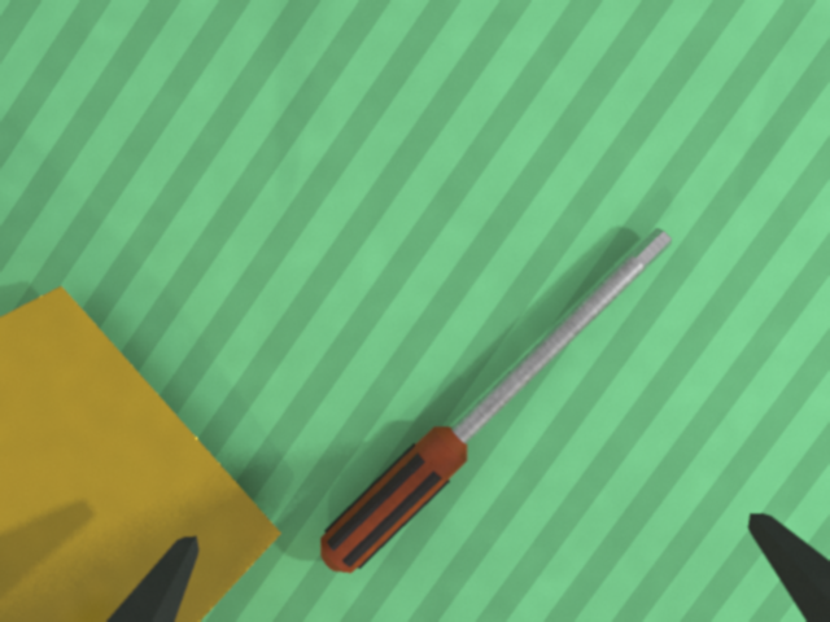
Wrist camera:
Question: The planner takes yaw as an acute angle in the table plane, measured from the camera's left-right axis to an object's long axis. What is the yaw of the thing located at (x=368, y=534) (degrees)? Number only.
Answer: 45

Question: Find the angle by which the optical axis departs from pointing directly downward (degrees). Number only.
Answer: 3

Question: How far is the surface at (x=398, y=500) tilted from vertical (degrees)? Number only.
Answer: 82

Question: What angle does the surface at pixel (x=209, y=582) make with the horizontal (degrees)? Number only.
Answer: 50

